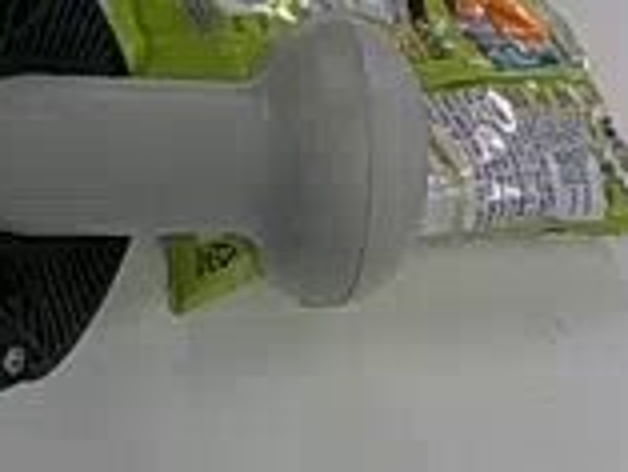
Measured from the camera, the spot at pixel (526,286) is 35.4 centimetres away.
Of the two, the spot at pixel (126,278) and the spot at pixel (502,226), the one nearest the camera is the spot at pixel (126,278).
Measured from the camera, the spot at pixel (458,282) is 33.9 centimetres away.
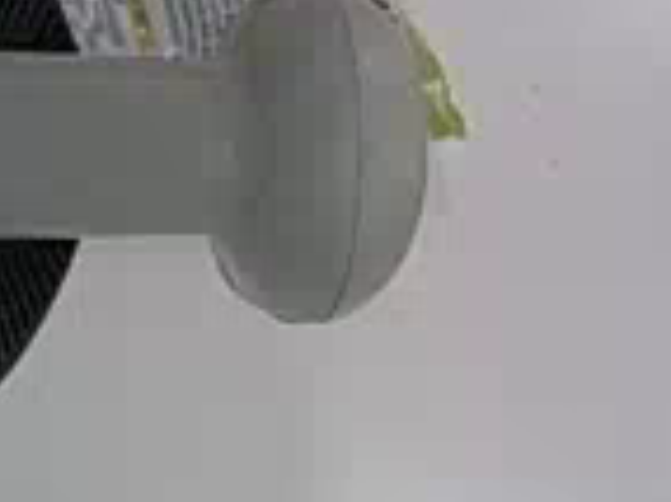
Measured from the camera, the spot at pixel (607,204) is 48.2 centimetres away.
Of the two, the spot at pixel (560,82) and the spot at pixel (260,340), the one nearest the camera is the spot at pixel (260,340).
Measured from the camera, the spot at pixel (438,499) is 37.8 centimetres away.
